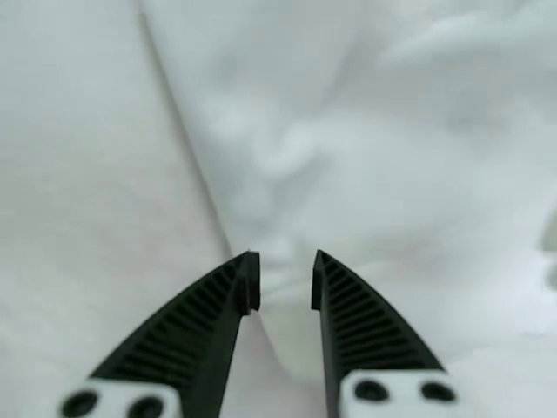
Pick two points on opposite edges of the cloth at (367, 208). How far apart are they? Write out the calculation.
Real size ≈ 12.9 cm
Endpoints: (217, 208), (551, 208)
Size in pixels = 551 − 217 = 334 px
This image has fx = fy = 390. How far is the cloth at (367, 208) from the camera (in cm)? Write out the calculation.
Depth = focal length × real size ÷ size in pixels = 390 × 12.9 ÷ 334 = 15.1 cm
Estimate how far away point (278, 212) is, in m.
0.152
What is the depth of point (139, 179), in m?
0.150
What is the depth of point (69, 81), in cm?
13.7
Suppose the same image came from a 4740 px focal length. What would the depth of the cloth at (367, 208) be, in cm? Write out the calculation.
Depth = focal length × real size ÷ size in pixels = 4740 × 12.9 ÷ 334 = 183.1 cm
